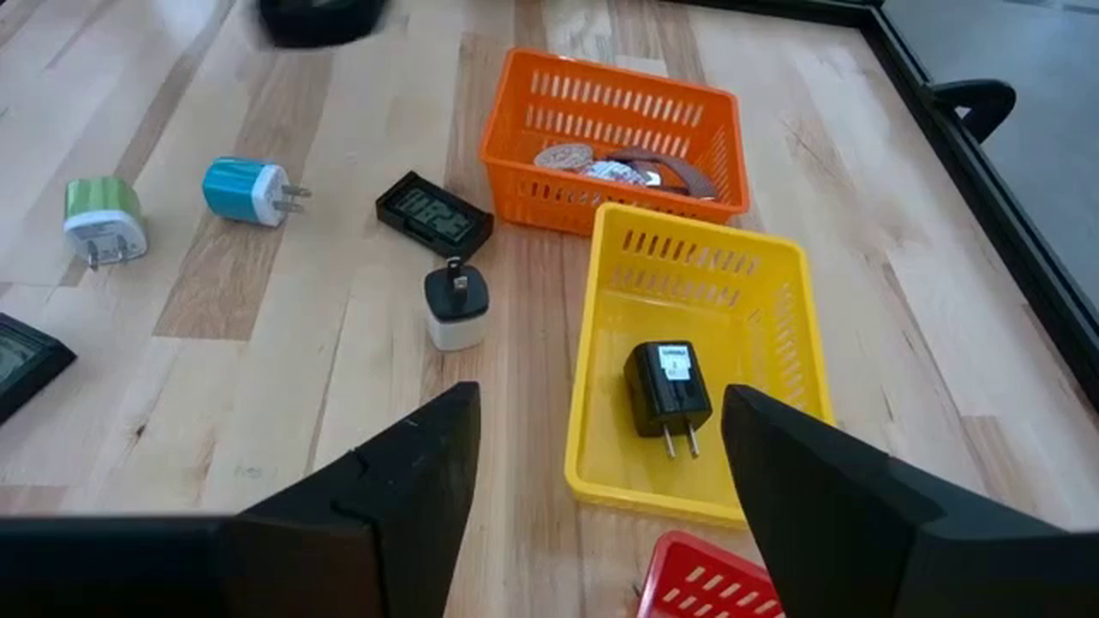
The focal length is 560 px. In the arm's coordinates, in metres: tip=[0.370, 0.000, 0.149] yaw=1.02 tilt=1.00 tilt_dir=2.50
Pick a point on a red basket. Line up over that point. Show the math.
Red basket: pixel (704, 584)
Where the gripper would land: (517, 574)
Gap right in the picture ≈ 0.068 m
Gap up in the picture ≈ -0.008 m
Picture right, in the arm's axes = (cos(yaw), sin(yaw)) = (cos(1.02), sin(1.02)) = (0.523, 0.852)
Picture up, in the arm's axes = (-sin(yaw), cos(yaw)) = (-0.852, 0.523)
Move = gap right * picture right + gap up * picture up = 0.068 * (0.523, 0.852) + (-0.008) * (-0.852, 0.523) = (0.042, 0.054) m
Goal = tip + move = (0.370, 0.000) + (0.042, 0.054) = (0.412, 0.054) m
Distance to move = sqrt(0.042^2 + 0.054^2) = 0.068 m
Lined up before the move (within 0.02 m)? 0.068 >= 0.02, so no
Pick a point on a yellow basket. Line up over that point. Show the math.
Yellow basket: pixel (696, 282)
Where the gripper would land: (517, 574)
Gap right in the picture ≈ 0.095 m
Gap up in the picture ≈ 0.156 m
Picture right, in the arm's axes = (cos(yaw), sin(yaw)) = (cos(1.02), sin(1.02)) = (0.523, 0.852)
Picture up, in the arm's axes = (-sin(yaw), cos(yaw)) = (-0.852, 0.523)
Move = gap right * picture right + gap up * picture up = 0.095 * (0.523, 0.852) + 0.156 * (-0.852, 0.523) = (-0.083, 0.163) m
Goal = tip + move = (0.370, 0.000) + (-0.083, 0.163) = (0.287, 0.163) m
Distance to move = sqrt((-0.083)^2 + 0.163^2) = 0.183 m
Lined up before the move (within 0.02 m)? 0.183 >= 0.02, so no
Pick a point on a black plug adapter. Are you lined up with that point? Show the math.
Black plug adapter: pixel (670, 400)
Where the gripper would land: (517, 574)
Gap right in the picture ≈ 0.064 m
Gap up in the picture ≈ 0.071 m
Picture right, in the arm's axes = (cos(yaw), sin(yaw)) = (cos(1.02), sin(1.02)) = (0.523, 0.852)
Picture up, in the arm's axes = (-sin(yaw), cos(yaw)) = (-0.852, 0.523)
Move = gap right * picture right + gap up * picture up = 0.064 * (0.523, 0.852) + 0.071 * (-0.852, 0.523) = (-0.027, 0.092) m
Goal = tip + move = (0.370, 0.000) + (-0.027, 0.092) = (0.343, 0.092) m
Distance to move = sqrt((-0.027)^2 + 0.092^2) = 0.096 m
Lined up (within 0.02 m)? 0.096 >= 0.02, so no
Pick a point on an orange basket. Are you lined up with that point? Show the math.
Orange basket: pixel (570, 102)
Where the gripper would land: (517, 574)
Gap right in the picture ≈ 0.020 m
Gap up in the picture ≈ 0.290 m
Picture right, in the arm's axes = (cos(yaw), sin(yaw)) = (cos(1.02), sin(1.02)) = (0.523, 0.852)
Picture up, in the arm's axes = (-sin(yaw), cos(yaw)) = (-0.852, 0.523)
Move = gap right * picture right + gap up * picture up = 0.020 * (0.523, 0.852) + 0.290 * (-0.852, 0.523) = (-0.237, 0.169) m
Goal = tip + move = (0.370, 0.000) + (-0.237, 0.169) = (0.133, 0.169) m
Distance to move = sqrt((-0.237)^2 + 0.169^2) = 0.291 m
Lined up (within 0.02 m)? 0.291 >= 0.02, so no
